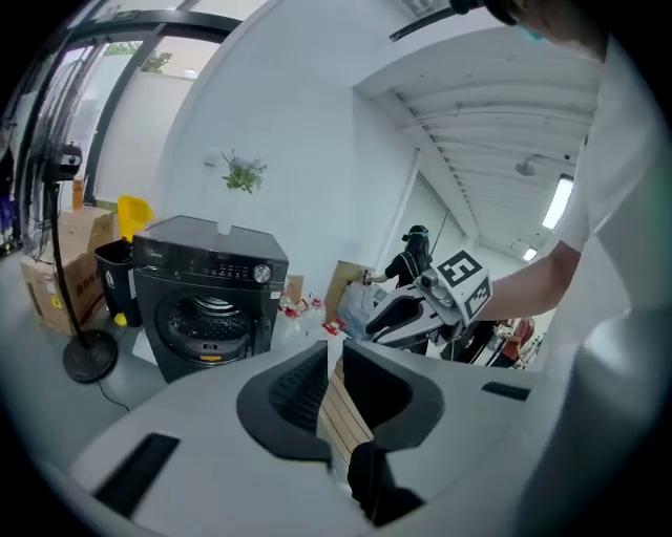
### How far away from the viewer does the spot at [282, 187] sit?
(A) 76.1 centimeters (B) 112.2 centimeters
(B)

### Distance from camera: which is greater, the spot at [361, 248] or the spot at [196, 197]?
(A) the spot at [361, 248] (B) the spot at [196, 197]
(A)

### Quick check: how far is the spot at [282, 187] from the spot at [454, 224]?
(A) 218.0 centimeters (B) 406.5 centimeters
(B)

